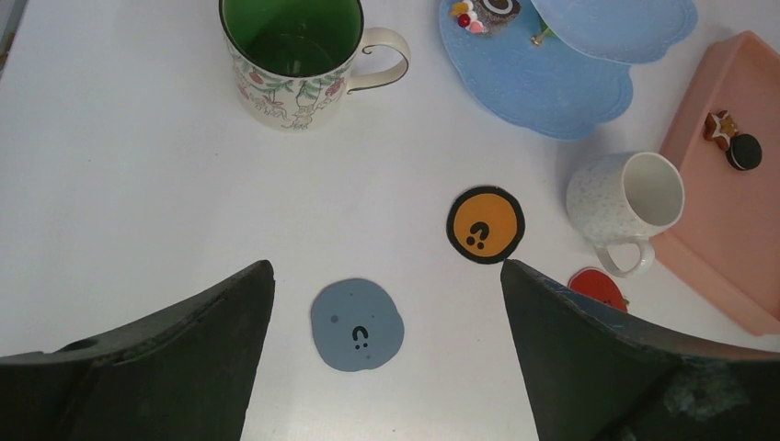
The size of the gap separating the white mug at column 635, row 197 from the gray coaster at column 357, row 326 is 20cm.
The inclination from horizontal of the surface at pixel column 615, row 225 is 82°.
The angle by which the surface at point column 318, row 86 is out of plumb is 1°.
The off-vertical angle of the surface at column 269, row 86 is 0°.
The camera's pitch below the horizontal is 73°.
